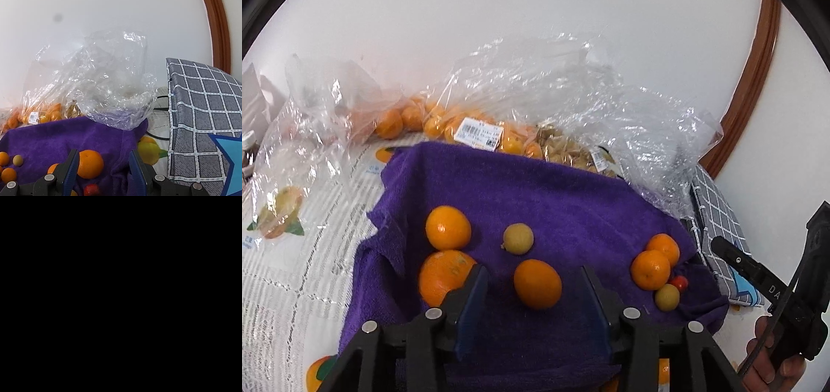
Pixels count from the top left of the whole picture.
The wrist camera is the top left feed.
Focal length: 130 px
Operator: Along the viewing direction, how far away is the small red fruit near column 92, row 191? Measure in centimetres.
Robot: 12.4
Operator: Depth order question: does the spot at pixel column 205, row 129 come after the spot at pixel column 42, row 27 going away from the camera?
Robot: No
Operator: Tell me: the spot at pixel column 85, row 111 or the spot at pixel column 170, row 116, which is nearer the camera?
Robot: spot at pixel column 170, row 116
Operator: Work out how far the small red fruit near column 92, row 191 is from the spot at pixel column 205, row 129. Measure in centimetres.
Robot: 19.4
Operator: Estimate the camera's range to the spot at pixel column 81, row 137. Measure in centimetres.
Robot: 24.5
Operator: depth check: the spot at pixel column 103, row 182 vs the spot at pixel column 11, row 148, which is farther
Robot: spot at pixel column 11, row 148
